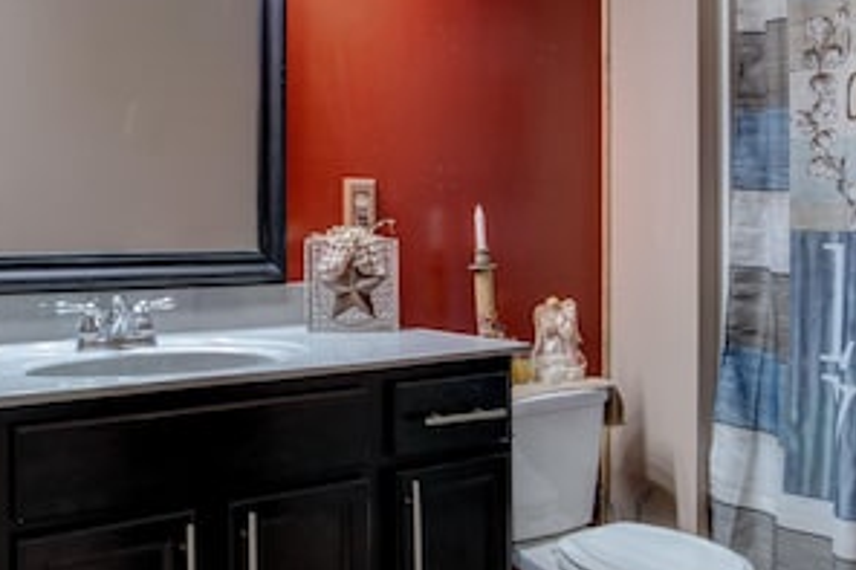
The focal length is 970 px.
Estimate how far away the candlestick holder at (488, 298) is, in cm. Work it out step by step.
Edge pixels: (479, 250), (491, 337)
Actual size: about 21.3 cm
Apparent size = sqrt((491 - 479)^2 + (337 - 250)^2) = 88 px
Distance = focal length * actual size / apparent size = 970 * 21.3 / 88 = 234.8 cm
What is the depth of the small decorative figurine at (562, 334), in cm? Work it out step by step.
Edge pixels: (549, 296), (564, 382)
Actual size: about 21.9 cm
Apparent size = sqrt((564 - 549)^2 + (382 - 296)^2) = 87 px
Distance = focal length * actual size / apparent size = 970 * 21.9 / 87 = 244.2 cm
